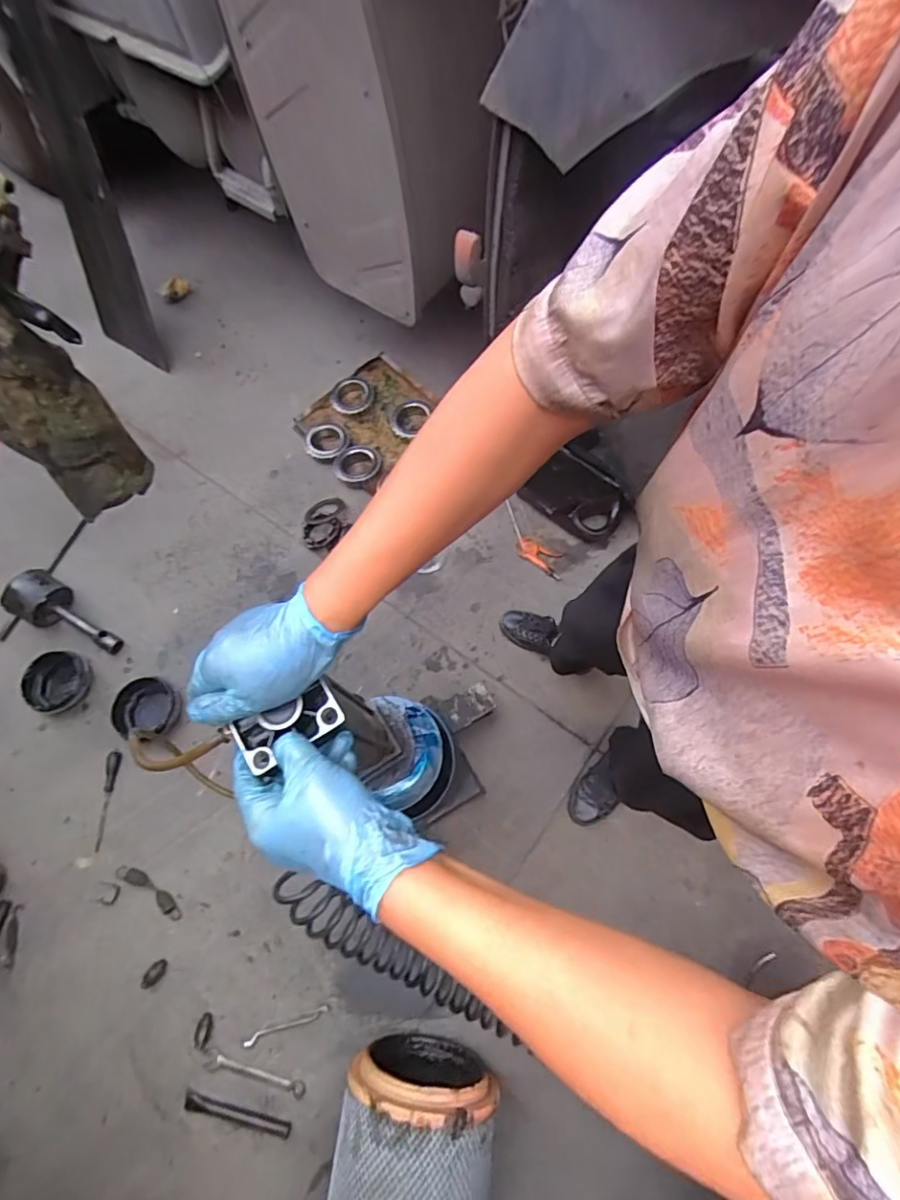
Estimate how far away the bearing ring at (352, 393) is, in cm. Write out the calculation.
Edge pixels: (328, 396), (375, 396)
Physical size parallel to the image plane ≈ 14.9 cm
Size in the image = 375 − 328 = 47 px
Focal length ≈ 540 px
Depth = focal length × physical size ÷ size in the image = 540 × 14.9 ÷ 47 = 171.2 cm
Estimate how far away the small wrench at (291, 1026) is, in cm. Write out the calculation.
Edge pixels: (241, 1044), (330, 1008)
Physical size parallel to the image plane ≈ 20.2 cm
Size in the image = √((330 − 241)² + (1044 − 1008)²) = 96 px
Depth = focal length × physical size ÷ size in the image = 540 × 20.2 ÷ 96 = 113.6 cm
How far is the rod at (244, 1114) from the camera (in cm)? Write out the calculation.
Edge pixels: (184, 1099), (291, 1133)
Physical size parallel to the image plane ≈ 22.7 cm
Size in the image = √((291 − 184)² + (1133 − 1099)²) = 112 px
Depth = focal length × physical size ÷ size in the image = 540 × 22.7 ÷ 112 = 109.4 cm
